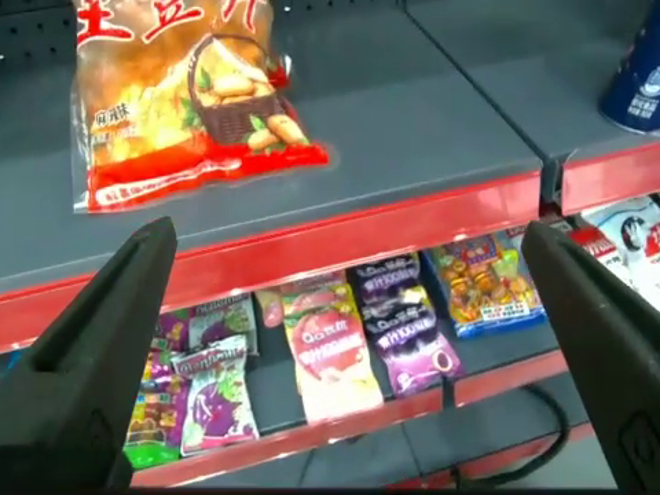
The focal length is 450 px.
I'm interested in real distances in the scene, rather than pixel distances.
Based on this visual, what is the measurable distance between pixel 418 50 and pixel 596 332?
423mm

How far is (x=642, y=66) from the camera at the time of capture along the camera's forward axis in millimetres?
342

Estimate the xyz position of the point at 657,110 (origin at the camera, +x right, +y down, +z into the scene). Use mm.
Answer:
(245, -102, 350)

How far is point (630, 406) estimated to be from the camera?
89 mm

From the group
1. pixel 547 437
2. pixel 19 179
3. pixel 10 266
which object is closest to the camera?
pixel 10 266

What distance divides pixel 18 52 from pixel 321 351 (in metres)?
0.509

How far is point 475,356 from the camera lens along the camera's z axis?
68.5cm

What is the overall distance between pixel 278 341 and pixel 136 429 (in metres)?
0.230

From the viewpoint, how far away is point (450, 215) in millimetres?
336

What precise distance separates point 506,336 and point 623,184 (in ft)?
1.283

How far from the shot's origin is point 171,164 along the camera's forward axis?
1.068 feet

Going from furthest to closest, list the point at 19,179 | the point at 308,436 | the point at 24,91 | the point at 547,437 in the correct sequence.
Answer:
the point at 547,437, the point at 308,436, the point at 24,91, the point at 19,179

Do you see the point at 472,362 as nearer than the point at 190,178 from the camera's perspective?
No

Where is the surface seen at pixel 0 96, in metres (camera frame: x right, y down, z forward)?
(-0.319, -0.146, 0.435)

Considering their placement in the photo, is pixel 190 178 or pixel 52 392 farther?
pixel 190 178

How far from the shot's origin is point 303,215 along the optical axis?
31.9 cm

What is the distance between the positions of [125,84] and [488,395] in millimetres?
631

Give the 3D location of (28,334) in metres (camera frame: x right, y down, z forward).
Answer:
(-0.205, 0.059, 0.304)

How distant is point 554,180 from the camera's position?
14.04 inches

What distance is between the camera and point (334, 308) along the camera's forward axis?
699 millimetres

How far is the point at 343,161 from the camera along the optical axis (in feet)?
1.158

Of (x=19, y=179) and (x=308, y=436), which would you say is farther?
(x=308, y=436)

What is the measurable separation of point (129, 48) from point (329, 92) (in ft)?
0.562
